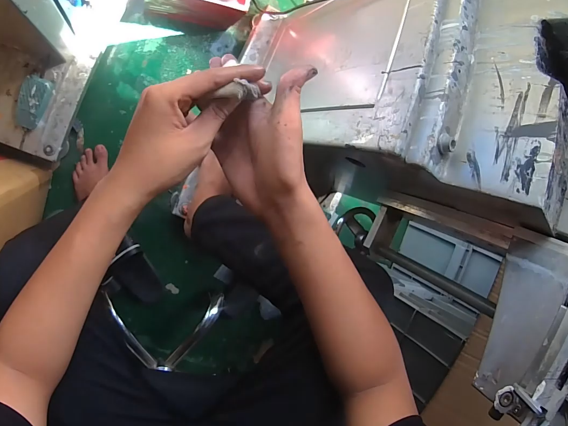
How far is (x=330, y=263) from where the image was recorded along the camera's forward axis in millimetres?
296

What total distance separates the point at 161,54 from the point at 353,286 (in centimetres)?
74.1

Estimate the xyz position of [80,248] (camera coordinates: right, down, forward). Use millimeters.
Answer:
(-167, 31, 235)

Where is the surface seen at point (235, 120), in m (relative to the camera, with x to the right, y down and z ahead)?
(-0.043, -0.084, 0.291)

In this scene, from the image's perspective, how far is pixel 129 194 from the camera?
242 millimetres

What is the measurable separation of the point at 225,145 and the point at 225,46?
64.9 cm

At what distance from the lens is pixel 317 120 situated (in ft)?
1.418

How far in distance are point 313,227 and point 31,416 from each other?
0.306m

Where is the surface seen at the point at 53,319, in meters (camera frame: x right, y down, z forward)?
(-0.199, 0.098, 0.230)

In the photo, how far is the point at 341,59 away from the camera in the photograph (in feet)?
2.465

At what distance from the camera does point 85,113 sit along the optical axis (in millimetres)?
691

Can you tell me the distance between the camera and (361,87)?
1.225 ft

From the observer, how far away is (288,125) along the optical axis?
250mm

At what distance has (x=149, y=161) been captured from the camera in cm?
24.0

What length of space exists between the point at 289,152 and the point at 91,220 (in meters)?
0.171

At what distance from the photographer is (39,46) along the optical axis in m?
0.473
